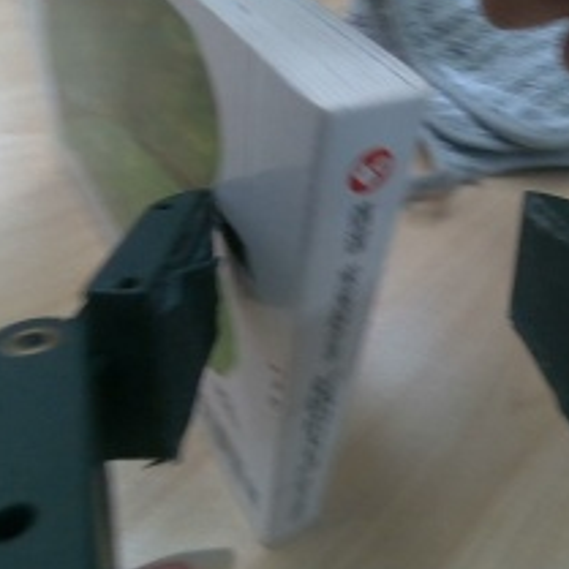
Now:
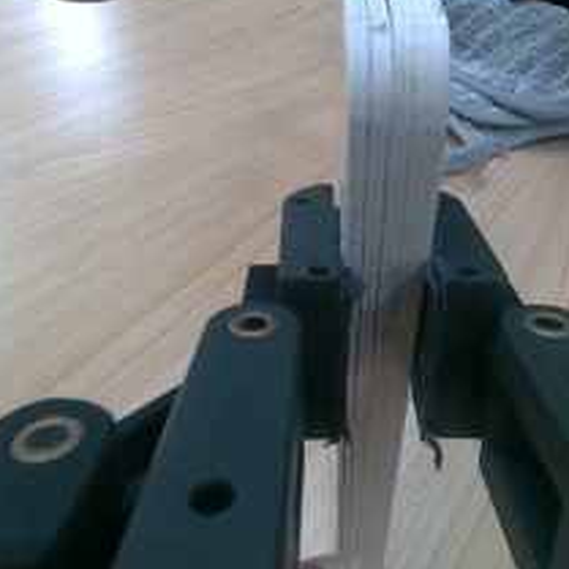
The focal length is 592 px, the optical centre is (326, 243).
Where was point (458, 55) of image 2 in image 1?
[452, 64]
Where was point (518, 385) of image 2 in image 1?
on the gripper
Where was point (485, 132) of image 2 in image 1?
[463, 154]
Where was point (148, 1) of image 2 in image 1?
out of view
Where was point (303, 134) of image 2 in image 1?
hidden
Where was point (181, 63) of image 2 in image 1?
hidden
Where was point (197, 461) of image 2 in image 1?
on the gripper
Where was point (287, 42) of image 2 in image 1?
hidden
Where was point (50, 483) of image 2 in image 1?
on the gripper
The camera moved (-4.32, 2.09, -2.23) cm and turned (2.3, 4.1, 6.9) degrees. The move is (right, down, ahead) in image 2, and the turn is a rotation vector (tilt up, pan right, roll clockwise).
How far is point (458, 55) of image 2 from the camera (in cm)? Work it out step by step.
Same point in image 1: (452, 64)
Lens distortion: small
With the camera's turn undone = (452, 64) rotated by (-2.3, -4.1, -6.9) degrees = (387, 80)
Disparity in x = 387 − 458 = -71 px
Pixels from centre = 387 − 326 = 61 px
Depth = (focal length × move right − pixels from centre × move ahead) ÷ disparity = (592 × (-4.32) − 61 × (-2.23)) ÷ (-71) = (-2557.44 − (-136.03)) ÷ (-71) = -2421.41 ÷ (-71) = 34.1 cm
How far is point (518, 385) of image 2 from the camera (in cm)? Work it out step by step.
Same point in image 1: it moves with the camera, so can't triangulate
Depth ≈ 7.1 cm
